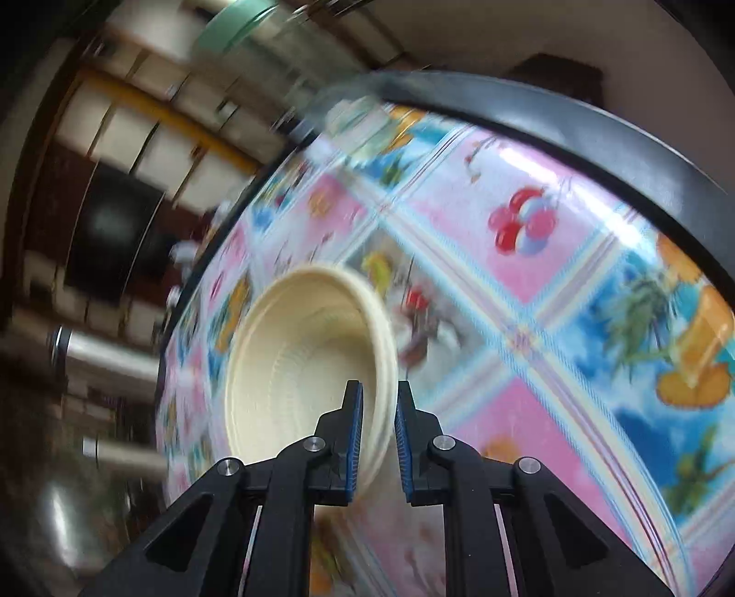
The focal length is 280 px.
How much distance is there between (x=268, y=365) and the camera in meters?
0.18

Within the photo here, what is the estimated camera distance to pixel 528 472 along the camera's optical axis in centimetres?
6.2

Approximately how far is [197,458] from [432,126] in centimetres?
45.9

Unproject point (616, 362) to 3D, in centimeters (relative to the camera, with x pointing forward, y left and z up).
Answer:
(8.7, -10.3, -2.0)

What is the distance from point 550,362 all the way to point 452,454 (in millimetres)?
69

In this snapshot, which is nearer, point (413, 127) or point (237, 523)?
point (237, 523)

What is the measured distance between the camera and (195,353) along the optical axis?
0.37 meters

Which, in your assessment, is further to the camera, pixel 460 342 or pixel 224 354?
pixel 224 354

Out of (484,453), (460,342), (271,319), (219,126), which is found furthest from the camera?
(219,126)

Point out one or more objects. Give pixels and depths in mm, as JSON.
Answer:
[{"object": "cream plastic bowl", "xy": [308, 363], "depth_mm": 185}]

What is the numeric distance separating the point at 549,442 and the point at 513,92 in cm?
24.8

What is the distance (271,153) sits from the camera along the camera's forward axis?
1741 mm

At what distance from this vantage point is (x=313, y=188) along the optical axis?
11.37 inches

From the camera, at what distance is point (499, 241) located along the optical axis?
0.460ft

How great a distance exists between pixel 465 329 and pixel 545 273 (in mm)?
50

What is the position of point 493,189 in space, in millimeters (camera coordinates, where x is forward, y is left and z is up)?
(150, -73, 77)

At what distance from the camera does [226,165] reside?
1699 millimetres

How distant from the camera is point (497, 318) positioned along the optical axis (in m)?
0.13
